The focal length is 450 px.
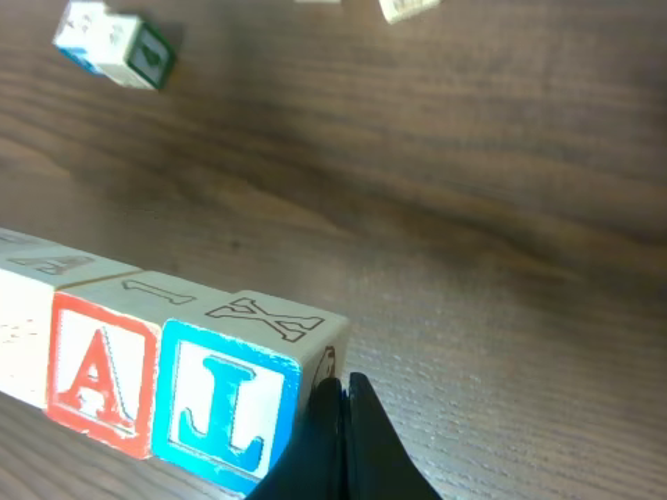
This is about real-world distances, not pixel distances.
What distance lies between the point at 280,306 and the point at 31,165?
0.889 ft

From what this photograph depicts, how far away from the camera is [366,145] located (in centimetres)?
22.5

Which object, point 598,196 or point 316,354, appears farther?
point 598,196

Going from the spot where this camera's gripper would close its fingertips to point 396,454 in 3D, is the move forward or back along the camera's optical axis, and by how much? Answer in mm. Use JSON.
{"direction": "back", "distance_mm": 33}

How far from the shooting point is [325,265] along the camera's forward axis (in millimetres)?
218

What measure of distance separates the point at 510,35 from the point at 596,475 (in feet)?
0.637

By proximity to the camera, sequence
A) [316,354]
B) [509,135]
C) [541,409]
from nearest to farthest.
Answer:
[316,354] → [541,409] → [509,135]

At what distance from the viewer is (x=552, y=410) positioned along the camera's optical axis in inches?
6.99

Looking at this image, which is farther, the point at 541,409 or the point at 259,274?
the point at 259,274

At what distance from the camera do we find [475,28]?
0.221m

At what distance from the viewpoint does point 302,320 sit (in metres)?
0.101

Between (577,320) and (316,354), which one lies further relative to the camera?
(577,320)

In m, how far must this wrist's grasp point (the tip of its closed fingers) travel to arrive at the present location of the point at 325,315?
0.022

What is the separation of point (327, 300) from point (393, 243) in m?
0.041

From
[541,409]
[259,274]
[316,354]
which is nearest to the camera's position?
[316,354]

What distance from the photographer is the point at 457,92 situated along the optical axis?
216 mm

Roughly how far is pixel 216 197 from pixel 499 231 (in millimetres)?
146

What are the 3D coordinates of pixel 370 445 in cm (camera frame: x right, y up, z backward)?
(0.5, -2.8, -6.5)

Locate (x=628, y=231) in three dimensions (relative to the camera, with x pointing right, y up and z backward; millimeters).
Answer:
(120, 8, -183)

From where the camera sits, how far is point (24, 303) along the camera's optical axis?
0.320ft

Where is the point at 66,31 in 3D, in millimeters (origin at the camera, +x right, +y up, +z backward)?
(-159, 130, -265)

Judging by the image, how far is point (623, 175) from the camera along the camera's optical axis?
0.188 meters

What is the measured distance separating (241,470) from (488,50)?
0.696 feet

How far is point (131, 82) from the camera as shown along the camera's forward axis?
0.271 metres

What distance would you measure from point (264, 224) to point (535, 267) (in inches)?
5.10

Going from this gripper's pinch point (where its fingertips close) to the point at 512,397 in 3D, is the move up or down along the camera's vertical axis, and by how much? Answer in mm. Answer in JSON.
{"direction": "down", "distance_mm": 26}

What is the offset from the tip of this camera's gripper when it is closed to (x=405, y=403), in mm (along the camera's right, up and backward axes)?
(31, -32, -100)
